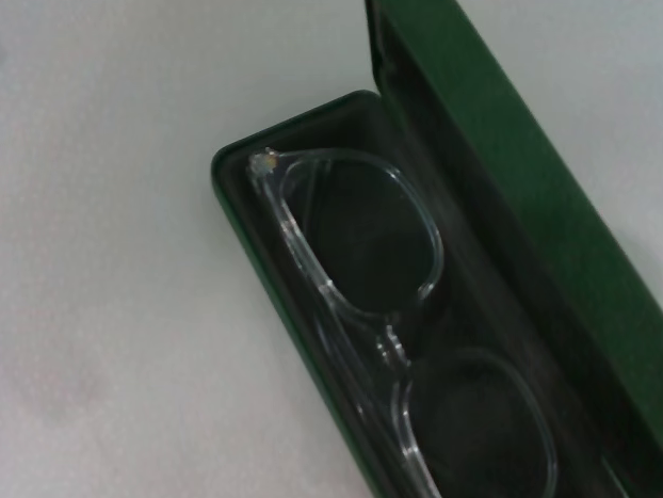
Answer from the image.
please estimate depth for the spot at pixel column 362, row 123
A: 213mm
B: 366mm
A
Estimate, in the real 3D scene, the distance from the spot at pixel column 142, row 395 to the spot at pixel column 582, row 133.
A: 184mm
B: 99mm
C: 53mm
A
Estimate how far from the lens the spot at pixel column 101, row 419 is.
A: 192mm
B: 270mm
A
